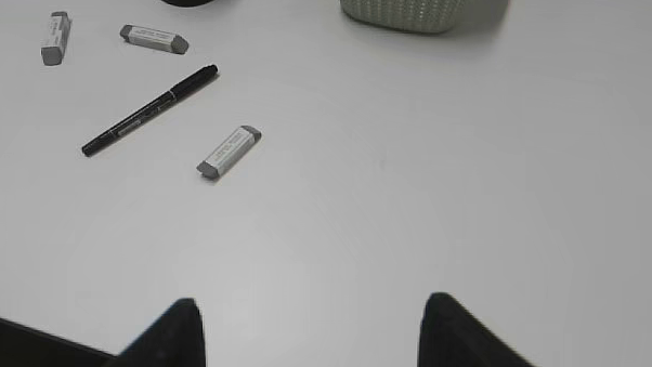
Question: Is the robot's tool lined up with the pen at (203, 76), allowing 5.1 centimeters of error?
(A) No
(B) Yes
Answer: A

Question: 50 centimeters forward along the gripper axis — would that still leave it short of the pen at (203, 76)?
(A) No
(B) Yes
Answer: A

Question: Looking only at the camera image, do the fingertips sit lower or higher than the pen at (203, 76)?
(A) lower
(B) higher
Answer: A

